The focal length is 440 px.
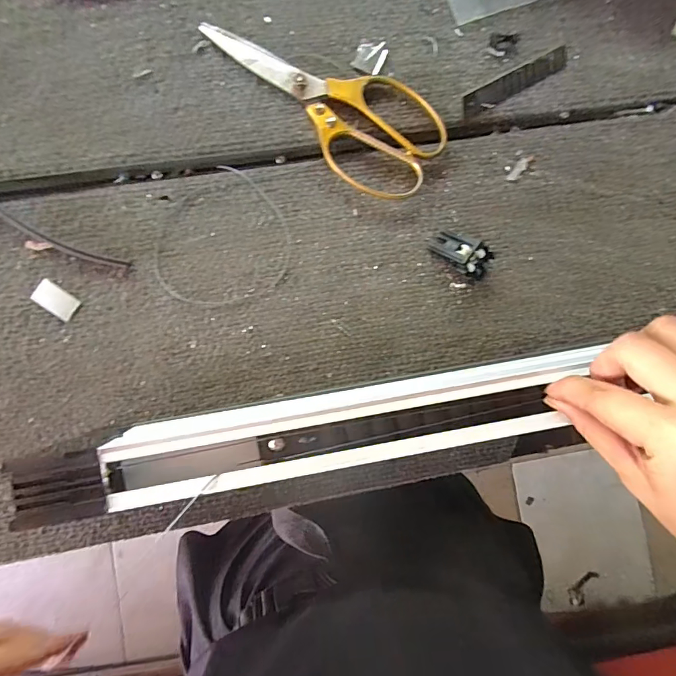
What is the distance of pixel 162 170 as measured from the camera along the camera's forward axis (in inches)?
12.79

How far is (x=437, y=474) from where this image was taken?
334 mm

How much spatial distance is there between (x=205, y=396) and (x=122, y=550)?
1.198 meters

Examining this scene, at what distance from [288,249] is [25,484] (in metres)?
0.215

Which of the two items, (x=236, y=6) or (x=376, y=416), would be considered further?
(x=236, y=6)

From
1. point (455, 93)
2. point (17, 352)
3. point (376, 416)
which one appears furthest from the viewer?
point (455, 93)

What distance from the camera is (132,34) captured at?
0.320m

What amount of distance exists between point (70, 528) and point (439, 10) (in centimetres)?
47.8

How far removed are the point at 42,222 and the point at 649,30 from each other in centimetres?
49.5

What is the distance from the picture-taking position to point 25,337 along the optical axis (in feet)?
1.011

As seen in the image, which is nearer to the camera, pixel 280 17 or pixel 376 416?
pixel 376 416

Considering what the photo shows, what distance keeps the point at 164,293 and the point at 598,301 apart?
0.337m

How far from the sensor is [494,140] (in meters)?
0.346

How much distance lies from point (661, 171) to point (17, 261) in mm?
498

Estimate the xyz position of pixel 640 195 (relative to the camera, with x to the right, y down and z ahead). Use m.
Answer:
(0.246, -0.116, 0.356)

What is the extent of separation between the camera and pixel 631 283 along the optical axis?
13.88 inches

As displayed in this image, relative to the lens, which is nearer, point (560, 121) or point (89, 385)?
point (89, 385)

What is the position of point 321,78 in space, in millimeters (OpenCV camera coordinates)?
(-12, -191, 323)

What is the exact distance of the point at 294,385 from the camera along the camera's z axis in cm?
32.8

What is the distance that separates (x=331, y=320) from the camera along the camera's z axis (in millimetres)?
330

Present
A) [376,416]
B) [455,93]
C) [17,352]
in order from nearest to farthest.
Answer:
1. [376,416]
2. [17,352]
3. [455,93]

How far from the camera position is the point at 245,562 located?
1.245 ft

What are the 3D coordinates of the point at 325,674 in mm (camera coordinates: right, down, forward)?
(-6, 166, 216)
